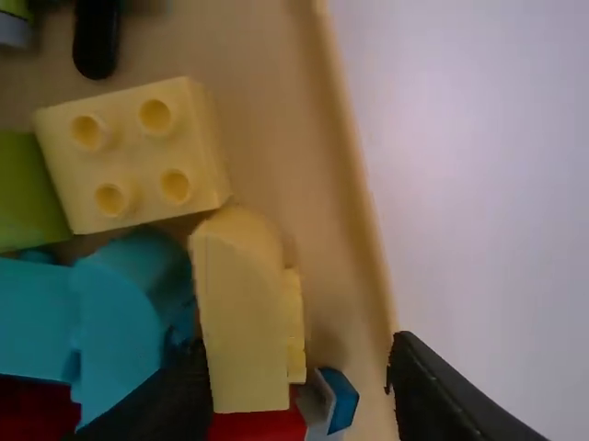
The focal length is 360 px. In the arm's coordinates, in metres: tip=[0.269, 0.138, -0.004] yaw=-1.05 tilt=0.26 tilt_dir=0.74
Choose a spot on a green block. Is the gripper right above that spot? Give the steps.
Green block: pixel (33, 220)
Where the gripper would land: (304, 354)
Offset right in the picture ≈ -0.070 m
Offset up in the picture ≈ 0.035 m
Picture right, in the arm's axes = (cos(yaw), sin(yaw)) = (cos(-1.05), sin(-1.05)) = (0.498, -0.867)
Picture up, in the arm's axes = (-sin(yaw), cos(yaw)) = (0.867, 0.498)
Move = offset right × picture right + offset up × picture up = -0.070 × (0.498, -0.867) + 0.035 × (0.867, 0.498) = (-0.005, 0.078) m
New position = tip + move = (0.269, 0.138) + (-0.005, 0.078) = (0.264, 0.216) m
Length of the move = √((-0.005)² + 0.078²) = 0.078 m
Lined up (within 0.02 m)? 0.078 ≥ 0.02, so no
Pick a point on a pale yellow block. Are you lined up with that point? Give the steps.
Pale yellow block: pixel (133, 158)
Where the gripper would land: (304, 354)
Offset right in the picture ≈ -0.041 m
Offset up in the picture ≈ 0.051 m
Picture right, in the arm's axes = (cos(yaw), sin(yaw)) = (cos(-1.05), sin(-1.05)) = (0.498, -0.867)
Picture up, in the arm's axes = (-sin(yaw), cos(yaw)) = (0.867, 0.498)
Move = offset right × picture right + offset up × picture up = -0.041 × (0.498, -0.867) + 0.051 × (0.867, 0.498) = (0.024, 0.061) m
New position = tip + move = (0.269, 0.138) + (0.024, 0.061) = (0.293, 0.199) m
Length of the move = √(0.024² + 0.061²) = 0.066 m
Lined up (within 0.02 m)? 0.066 ≥ 0.02, so no
